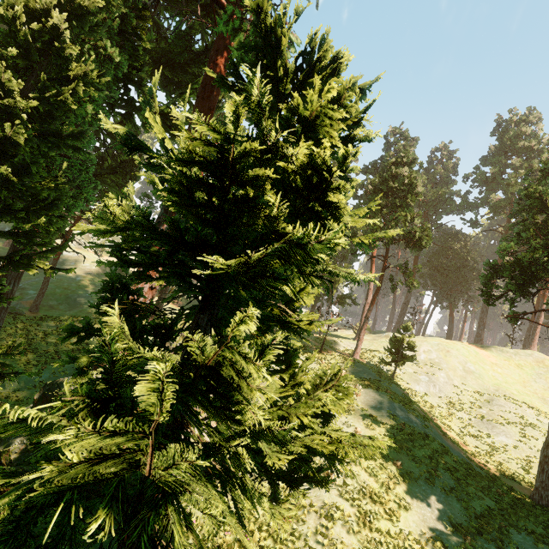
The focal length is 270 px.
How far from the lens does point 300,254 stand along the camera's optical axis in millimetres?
2656

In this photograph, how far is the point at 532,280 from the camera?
18484 millimetres

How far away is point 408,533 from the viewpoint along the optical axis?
11.0 meters

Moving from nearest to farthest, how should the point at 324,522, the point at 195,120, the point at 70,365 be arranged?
1. the point at 195,120
2. the point at 324,522
3. the point at 70,365

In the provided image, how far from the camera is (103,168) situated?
3045 cm

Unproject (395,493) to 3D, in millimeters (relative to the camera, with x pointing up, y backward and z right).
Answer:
(-9918, -12422, 5454)

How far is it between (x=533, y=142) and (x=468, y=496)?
173 feet

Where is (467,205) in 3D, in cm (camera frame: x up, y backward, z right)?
(1213, -4822, 3383)

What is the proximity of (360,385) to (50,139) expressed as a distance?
22.2 metres

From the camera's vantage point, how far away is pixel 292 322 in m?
6.76

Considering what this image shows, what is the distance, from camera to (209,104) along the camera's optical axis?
50.4 ft

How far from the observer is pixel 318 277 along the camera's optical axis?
3723mm

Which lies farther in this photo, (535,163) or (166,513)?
(535,163)

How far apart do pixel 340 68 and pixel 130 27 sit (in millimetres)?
18555

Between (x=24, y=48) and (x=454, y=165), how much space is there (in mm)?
67005

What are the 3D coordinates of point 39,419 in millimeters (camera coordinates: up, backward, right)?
(-1060, -2002, -1711)

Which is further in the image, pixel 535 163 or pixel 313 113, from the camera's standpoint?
pixel 535 163

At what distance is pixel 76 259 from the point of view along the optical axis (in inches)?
1833

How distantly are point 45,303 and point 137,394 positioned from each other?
41.1 metres

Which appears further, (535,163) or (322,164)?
(535,163)

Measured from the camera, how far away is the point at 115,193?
30.8m

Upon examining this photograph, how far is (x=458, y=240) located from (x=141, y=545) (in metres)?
65.7

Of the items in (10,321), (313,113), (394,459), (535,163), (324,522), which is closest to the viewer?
(313,113)
